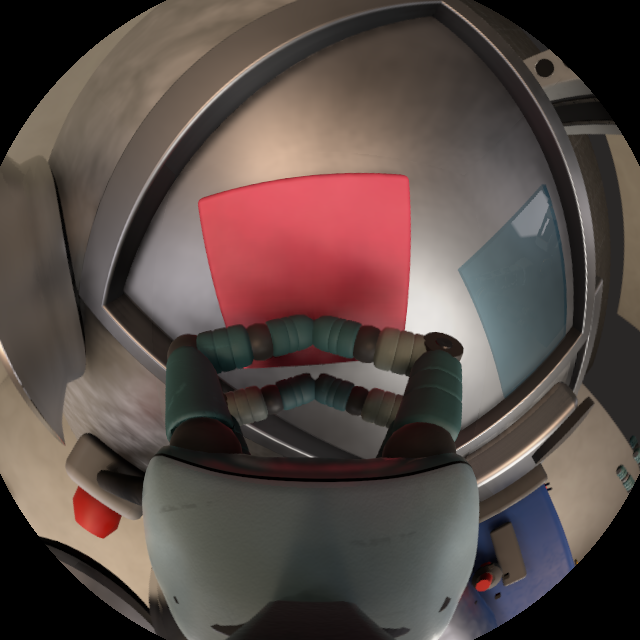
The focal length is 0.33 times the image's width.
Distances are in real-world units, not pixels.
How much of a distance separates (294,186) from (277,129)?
0.034 m

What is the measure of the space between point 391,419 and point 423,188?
11.4 cm

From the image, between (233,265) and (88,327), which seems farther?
(88,327)

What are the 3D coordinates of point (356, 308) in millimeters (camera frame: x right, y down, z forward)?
(18, -6, 105)

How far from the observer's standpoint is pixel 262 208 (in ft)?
0.270

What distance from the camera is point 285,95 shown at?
0.061 meters

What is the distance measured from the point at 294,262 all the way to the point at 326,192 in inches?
1.36

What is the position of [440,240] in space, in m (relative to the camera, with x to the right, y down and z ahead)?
(0.064, -0.042, 0.096)

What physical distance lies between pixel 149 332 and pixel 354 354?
13.3 cm

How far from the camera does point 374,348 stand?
0.264 ft

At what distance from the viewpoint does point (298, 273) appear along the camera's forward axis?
97mm

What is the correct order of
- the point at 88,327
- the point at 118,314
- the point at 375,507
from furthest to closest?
the point at 88,327 > the point at 118,314 > the point at 375,507

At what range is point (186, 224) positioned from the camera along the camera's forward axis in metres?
0.090

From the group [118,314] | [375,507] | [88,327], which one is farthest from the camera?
[88,327]

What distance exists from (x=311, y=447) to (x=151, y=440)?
0.954 ft

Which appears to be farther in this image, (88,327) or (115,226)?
(88,327)

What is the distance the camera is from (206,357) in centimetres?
6.8

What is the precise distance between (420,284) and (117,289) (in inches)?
7.49

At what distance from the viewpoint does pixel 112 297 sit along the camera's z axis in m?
0.095

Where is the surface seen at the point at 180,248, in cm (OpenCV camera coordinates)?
(-7.6, -3.9, 9.5)

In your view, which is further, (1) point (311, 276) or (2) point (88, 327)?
(2) point (88, 327)

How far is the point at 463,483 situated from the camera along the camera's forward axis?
2.5cm

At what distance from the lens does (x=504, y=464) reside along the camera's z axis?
0.629ft
